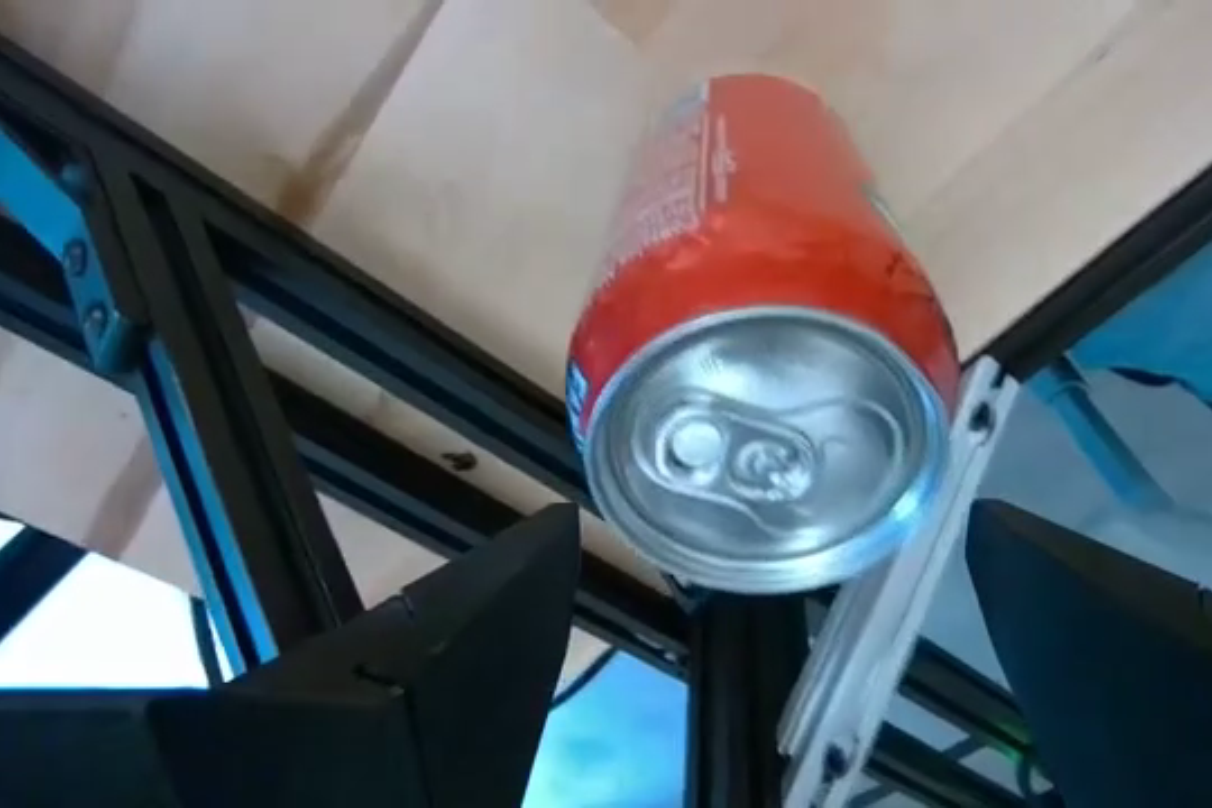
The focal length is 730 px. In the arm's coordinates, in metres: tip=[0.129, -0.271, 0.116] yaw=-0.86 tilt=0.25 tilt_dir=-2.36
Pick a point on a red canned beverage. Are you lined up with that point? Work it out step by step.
Red canned beverage: at (755, 384)
Spot straight below the gripper: (776, 502)
Gap right in the picture ≈ -0.004 m
Gap up in the picture ≈ 0.021 m
Picture right, in the arm's axes = (cos(yaw), sin(yaw)) = (cos(-0.86), sin(-0.86)) = (0.652, -0.758)
Picture up, in the arm's axes = (-sin(yaw), cos(yaw)) = (0.758, 0.652)
Move = gap right × picture right + gap up × picture up = -0.004 × (0.652, -0.758) + 0.021 × (0.758, 0.652) = (0.013, 0.017) m
Target = tip + move = (0.129, -0.271) + (0.013, 0.017) = (0.142, -0.254) m
Length of the move = √(0.013² + 0.017²) = 0.021 m
Lined up (within 0.02 m)? 0.021 ≥ 0.02, so no
